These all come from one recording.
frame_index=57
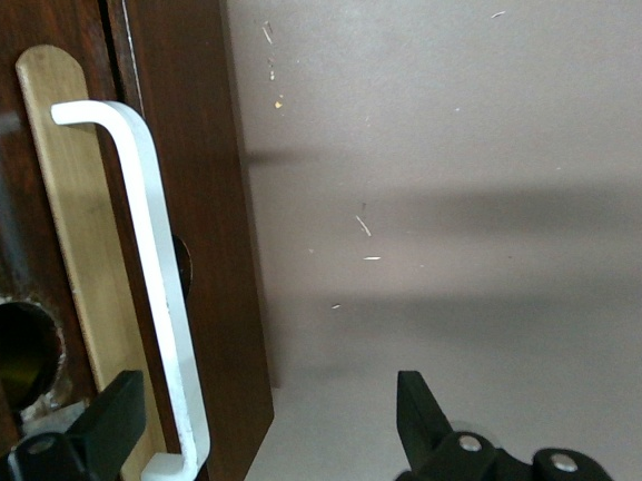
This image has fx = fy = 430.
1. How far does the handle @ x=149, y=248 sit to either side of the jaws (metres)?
Left by 0.043 m.
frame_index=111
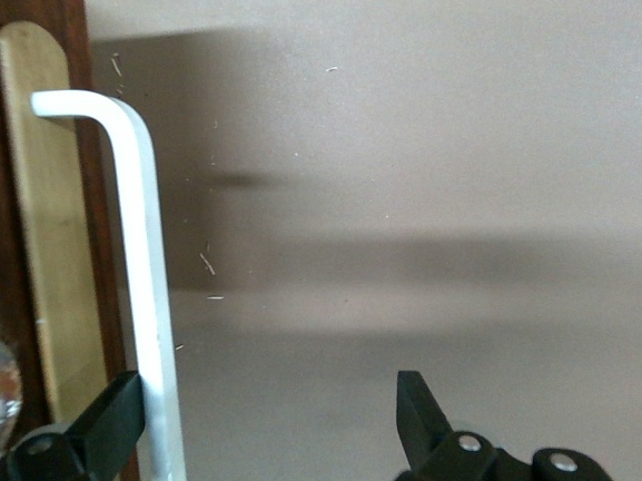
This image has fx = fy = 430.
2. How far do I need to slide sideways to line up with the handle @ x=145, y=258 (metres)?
Left by 0.039 m.
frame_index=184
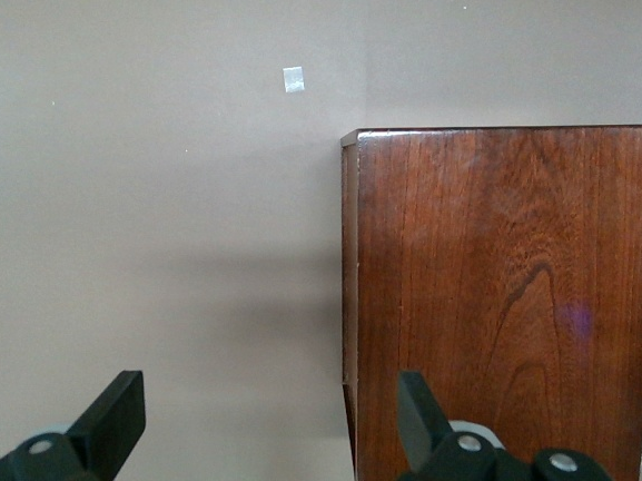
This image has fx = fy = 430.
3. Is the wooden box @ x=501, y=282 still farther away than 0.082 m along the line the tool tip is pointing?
Yes.
